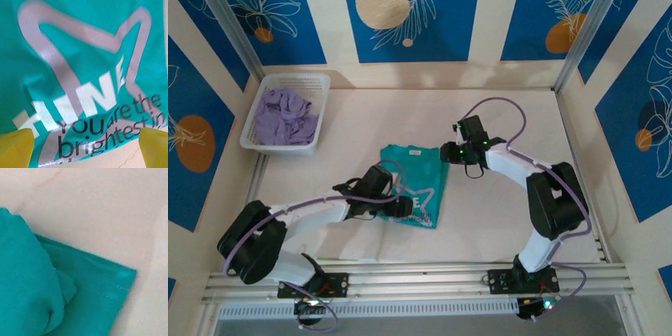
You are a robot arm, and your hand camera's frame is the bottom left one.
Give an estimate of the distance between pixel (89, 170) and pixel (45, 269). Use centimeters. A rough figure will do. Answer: 6 cm
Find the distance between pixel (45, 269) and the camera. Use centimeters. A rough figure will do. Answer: 15 cm
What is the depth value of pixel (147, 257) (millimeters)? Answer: 158 mm
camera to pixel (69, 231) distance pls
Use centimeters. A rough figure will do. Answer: 17 cm
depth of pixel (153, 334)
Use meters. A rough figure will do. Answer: 0.15 m
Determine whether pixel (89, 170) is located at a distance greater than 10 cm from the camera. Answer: yes
